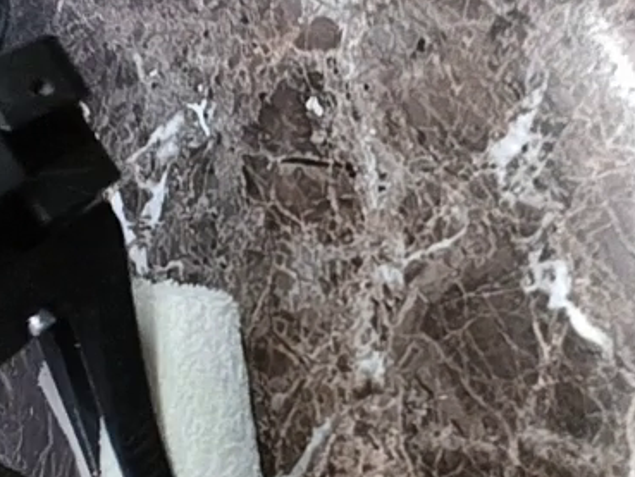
> Calculate the distance from the surface at [109, 326] to the surface at [73, 116]. Write numbers in words.
four centimetres
> Calculate the distance from the surface at [501, 279] to the surface at [376, 438]. Write numbers in words.
five centimetres
> Calculate the distance from the surface at [494, 99] to the surface at [444, 38]. Write numbers in words.
three centimetres
> depth of the surface at [444, 38] relative to the surface at [501, 279], how much more
Write numbers in words.
three centimetres
> Does the surface at [376, 438] fall at a range of less than 8 centimetres from the camera?
no
> Depth reading at the surface at [419, 19]? Write numbers in words.
eighteen centimetres
> Tell me the distance from the camera to the surface at [73, 116]. Write numbers in words.
nine centimetres
